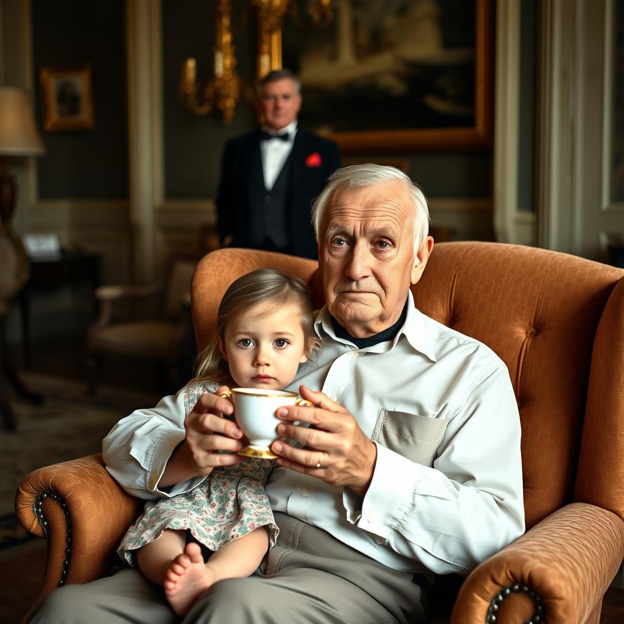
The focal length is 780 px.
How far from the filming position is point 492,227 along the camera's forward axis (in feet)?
15.3

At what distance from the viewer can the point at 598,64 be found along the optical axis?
407 centimetres

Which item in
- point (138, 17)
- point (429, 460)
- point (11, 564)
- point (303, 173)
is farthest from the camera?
point (138, 17)

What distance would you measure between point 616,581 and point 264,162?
2775 mm

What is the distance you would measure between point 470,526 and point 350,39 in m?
4.22

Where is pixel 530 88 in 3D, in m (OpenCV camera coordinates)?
(1.23, -1.26, 4.36)

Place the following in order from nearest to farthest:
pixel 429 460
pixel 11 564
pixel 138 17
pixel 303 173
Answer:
pixel 429 460, pixel 11 564, pixel 303 173, pixel 138 17

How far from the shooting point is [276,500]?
1.50 m

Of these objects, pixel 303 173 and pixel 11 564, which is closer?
pixel 11 564

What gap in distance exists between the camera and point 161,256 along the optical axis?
20.2 feet

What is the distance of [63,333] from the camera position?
6.98 metres

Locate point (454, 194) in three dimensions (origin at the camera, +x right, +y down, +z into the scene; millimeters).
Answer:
(883, -725, 4805)

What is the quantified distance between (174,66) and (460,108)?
235 centimetres

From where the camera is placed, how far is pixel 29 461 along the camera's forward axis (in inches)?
144

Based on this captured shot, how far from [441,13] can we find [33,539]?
360 centimetres

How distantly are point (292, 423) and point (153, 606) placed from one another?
0.44 meters

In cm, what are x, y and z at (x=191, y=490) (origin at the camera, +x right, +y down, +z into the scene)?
(-24, 35, 151)

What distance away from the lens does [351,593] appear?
1.34 m

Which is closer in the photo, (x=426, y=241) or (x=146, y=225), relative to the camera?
(x=426, y=241)

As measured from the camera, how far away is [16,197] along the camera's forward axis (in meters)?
6.35

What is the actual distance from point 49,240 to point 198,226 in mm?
1331

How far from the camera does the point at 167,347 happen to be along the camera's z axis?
4.61 m

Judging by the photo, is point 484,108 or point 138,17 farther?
point 138,17
